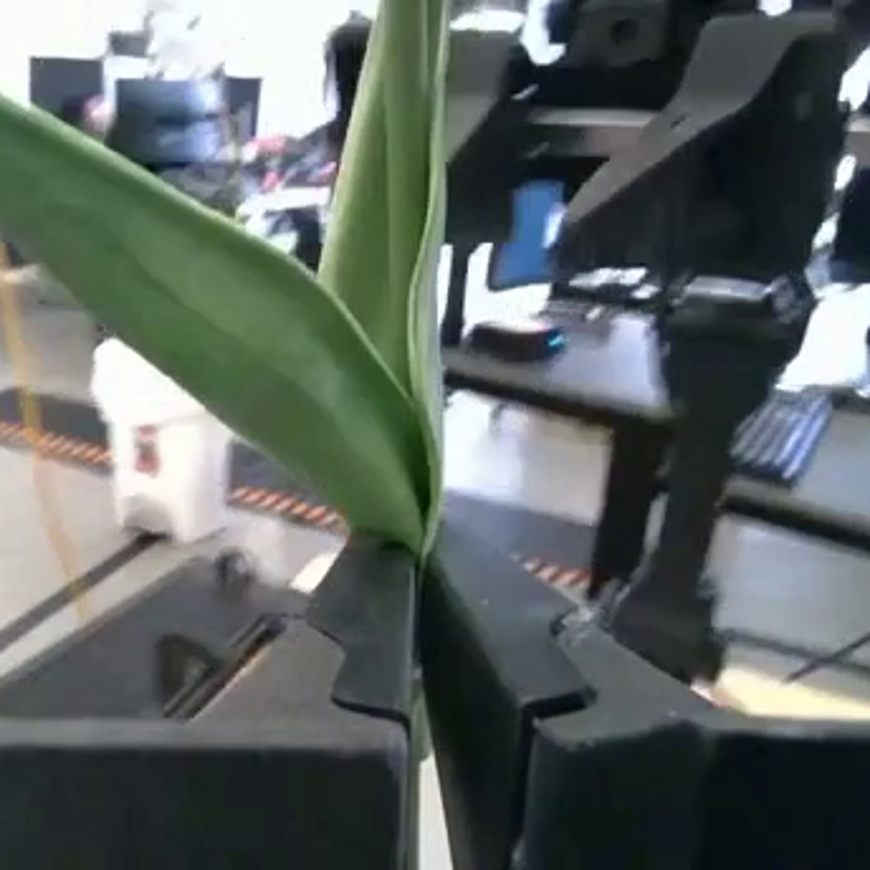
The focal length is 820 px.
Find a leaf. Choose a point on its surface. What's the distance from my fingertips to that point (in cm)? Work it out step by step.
Where the fingertips would meet: pixel (409, 566), depth: about 11.0 cm
Leaf: pixel (211, 302), depth: about 9.7 cm
Forward = object depth - fingertip depth = 9.7 - 11.0 = -1.3 cm
Right of the fingertips: about -2.5 cm
Down from the fingertips: about -3.3 cm
Total distance = sqrt(forward^2 + right^2 + down^2) = sqrt((-1.3)^2 + (-2.5)^2 + (-3.3)^2) = 4.3 cm
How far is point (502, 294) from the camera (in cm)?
132.8
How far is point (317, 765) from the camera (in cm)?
3.4
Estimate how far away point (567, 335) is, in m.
1.506
